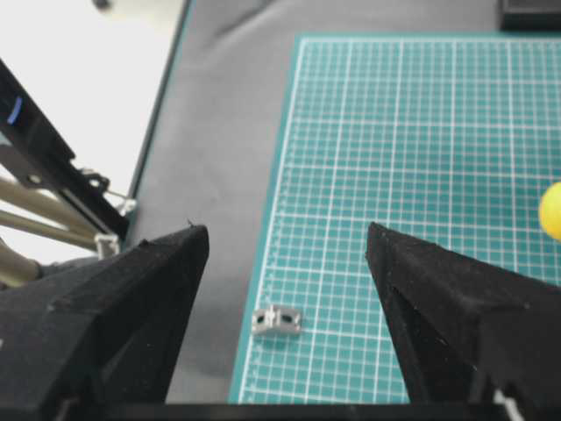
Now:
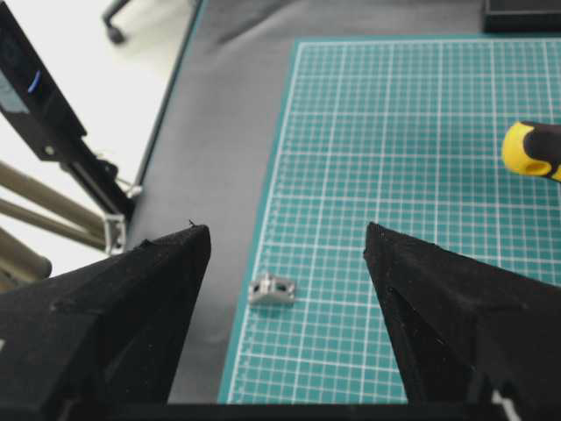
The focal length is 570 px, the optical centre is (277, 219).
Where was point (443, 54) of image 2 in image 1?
[456, 56]
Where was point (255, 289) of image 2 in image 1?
[259, 320]
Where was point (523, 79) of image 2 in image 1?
[542, 86]
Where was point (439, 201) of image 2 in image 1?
[453, 223]
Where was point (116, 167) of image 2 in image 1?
[106, 180]
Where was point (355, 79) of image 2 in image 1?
[362, 82]
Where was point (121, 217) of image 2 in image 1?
[114, 237]
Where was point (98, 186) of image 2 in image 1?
[89, 209]
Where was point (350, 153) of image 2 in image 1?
[357, 167]
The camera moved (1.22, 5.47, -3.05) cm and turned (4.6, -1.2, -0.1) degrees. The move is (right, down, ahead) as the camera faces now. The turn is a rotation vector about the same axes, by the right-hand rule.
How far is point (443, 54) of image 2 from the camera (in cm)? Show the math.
Match in image 1: (456, 56)
Lens distortion: small
With the camera's turn undone = (456, 56) rotated by (-4.6, 1.2, 0.1) degrees = (466, 104)
Disparity in y = 104 - 54 = 50 px
Pixels from centre = 104 - 219 = -115 px
Depth = (focal length * move down - pixels from centre * move ahead) / disparity = (570 * 5.47 - (-115) * (-3.05)) / 50 = (3117.9 - 350.75) / 50 = 2767.15 / 50 = 55.3 cm
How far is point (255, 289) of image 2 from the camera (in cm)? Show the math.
Match in image 1: (259, 320)
Lens distortion: small
With the camera's turn undone = (259, 320) rotated by (-4.6, 1.2, 0.1) degrees = (271, 368)
Disparity in y = 368 - 289 = 79 px
Pixels from centre = 368 - 219 = 149 px
Depth = (focal length * move down - pixels from centre * move ahead) / disparity = (570 * 5.47 - 149 * (-3.05)) / 79 = (3117.9 - (-454.45)) / 79 = 3572.35 / 79 = 45.2 cm
